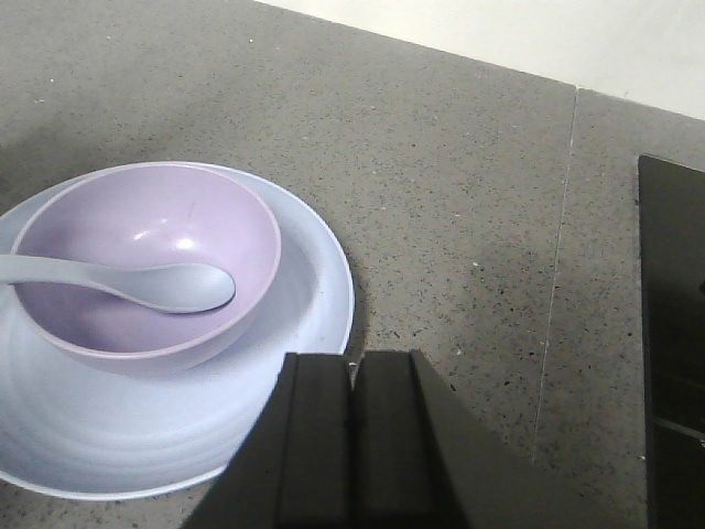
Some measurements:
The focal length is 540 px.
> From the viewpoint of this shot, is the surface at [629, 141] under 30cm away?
No
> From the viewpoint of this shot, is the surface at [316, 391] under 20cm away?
Yes
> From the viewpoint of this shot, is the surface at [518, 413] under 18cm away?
No
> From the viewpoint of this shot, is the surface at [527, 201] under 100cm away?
Yes
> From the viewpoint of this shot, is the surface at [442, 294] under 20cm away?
No
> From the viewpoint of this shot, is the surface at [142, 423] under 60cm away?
Yes
